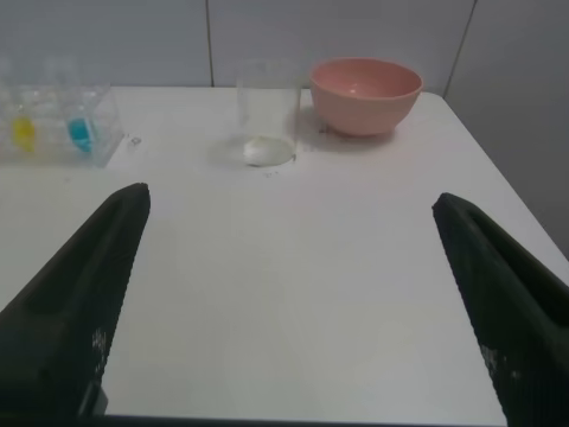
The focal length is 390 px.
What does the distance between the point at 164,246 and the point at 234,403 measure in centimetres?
16.6

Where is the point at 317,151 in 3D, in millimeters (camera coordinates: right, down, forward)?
(41, -81, 506)

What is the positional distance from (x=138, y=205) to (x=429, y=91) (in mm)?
673

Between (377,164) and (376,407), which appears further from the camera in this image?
(377,164)

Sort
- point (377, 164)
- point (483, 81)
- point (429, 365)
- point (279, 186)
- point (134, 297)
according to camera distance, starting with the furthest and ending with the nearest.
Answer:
1. point (483, 81)
2. point (377, 164)
3. point (279, 186)
4. point (134, 297)
5. point (429, 365)

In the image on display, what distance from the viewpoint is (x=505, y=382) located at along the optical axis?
0.09 meters

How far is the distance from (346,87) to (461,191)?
0.769 feet

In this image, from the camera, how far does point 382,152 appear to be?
50.9 centimetres

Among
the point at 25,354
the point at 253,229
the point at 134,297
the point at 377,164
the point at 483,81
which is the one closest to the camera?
the point at 25,354

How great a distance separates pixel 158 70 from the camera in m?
0.64

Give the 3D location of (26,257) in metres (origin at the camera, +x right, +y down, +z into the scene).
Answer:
(-0.241, 0.041, 0.341)

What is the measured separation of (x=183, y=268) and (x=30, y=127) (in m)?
0.29

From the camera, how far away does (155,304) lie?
0.31 metres

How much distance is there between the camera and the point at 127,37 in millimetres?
604

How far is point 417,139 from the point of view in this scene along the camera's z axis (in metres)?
0.54

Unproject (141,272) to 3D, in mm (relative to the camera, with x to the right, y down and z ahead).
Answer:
(-128, 52, 336)

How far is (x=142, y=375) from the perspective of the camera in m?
0.27

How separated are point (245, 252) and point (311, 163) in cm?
17.1

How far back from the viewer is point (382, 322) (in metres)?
0.31

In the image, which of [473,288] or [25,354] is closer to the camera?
[25,354]

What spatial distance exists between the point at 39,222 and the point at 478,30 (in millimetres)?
670

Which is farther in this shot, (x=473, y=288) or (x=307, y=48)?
(x=307, y=48)

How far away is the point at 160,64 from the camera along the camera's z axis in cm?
63.3
